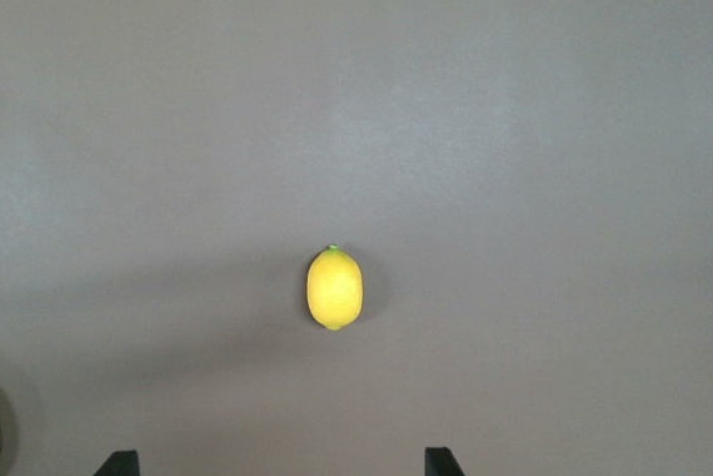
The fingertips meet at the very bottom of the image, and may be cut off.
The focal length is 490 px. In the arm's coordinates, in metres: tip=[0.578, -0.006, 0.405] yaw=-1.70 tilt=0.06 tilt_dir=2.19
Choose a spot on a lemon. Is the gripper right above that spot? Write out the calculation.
Lemon: pixel (333, 276)
Where the gripper would land: (316, 282)
Offset right in the image: about 0.018 m
Offset up in the image: about 0.007 m
Image right, in the arm's axes = (cos(yaw), sin(yaw)) = (cos(-1.70), sin(-1.70)) = (-0.129, -0.992)
Image up, in the arm's axes = (-sin(yaw), cos(yaw)) = (0.992, -0.129)
Move = offset right * image right + offset up * image up = 0.018 * (-0.129, -0.992) + 0.007 * (0.992, -0.129) = (0.005, -0.019) m
Target = tip + move = (0.578, -0.006) + (0.005, -0.019) = (0.583, -0.025) m
Length of the move = sqrt(0.005^2 + (-0.019)^2) = 0.01965 m
Lined up (within 0.02 m)? 0.01965 < 0.02, so yes
